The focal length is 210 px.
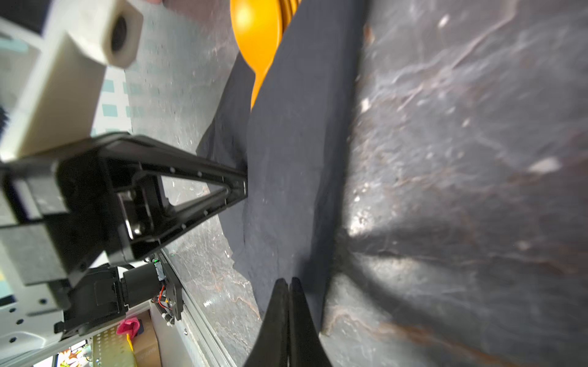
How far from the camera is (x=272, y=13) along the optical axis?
0.322 ft

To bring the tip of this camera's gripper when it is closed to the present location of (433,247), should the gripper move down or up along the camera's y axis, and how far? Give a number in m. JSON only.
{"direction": "up", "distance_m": 0.027}

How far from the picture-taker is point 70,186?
0.286 ft

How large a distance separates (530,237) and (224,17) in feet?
0.64

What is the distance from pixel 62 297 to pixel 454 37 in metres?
0.18

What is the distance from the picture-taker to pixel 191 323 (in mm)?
328

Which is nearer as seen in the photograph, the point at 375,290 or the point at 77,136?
the point at 375,290

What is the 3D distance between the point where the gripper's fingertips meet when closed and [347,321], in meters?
0.04

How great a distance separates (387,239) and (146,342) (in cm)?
82.1

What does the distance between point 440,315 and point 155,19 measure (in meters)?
0.39

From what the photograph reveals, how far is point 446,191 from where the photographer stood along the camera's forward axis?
6.8cm

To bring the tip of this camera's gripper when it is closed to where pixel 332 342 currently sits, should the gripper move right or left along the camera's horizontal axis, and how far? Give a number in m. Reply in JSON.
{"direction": "right", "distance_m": 0.025}

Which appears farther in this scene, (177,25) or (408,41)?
(177,25)

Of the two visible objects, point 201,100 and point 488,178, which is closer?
point 488,178

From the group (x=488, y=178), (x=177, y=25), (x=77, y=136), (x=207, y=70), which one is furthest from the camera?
(x=177, y=25)

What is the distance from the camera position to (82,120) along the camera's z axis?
0.396ft

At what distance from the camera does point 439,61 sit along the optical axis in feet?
0.21

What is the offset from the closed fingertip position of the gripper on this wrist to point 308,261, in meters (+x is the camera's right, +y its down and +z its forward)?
(0.011, -0.009, 0.010)

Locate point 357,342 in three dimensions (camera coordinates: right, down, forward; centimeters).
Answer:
(3.4, 7.7, 10.1)

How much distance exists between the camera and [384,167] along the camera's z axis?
0.267 ft

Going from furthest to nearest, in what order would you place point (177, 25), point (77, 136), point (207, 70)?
point (177, 25) > point (207, 70) > point (77, 136)

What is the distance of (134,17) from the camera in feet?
0.36

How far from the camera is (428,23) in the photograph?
66 mm

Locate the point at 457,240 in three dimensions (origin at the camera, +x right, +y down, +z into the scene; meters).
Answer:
(0.055, 0.020, 0.067)

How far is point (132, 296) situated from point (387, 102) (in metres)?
0.46

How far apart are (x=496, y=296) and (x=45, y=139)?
7.63 inches

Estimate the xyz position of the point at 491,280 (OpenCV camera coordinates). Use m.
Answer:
(0.062, 0.030, 0.062)
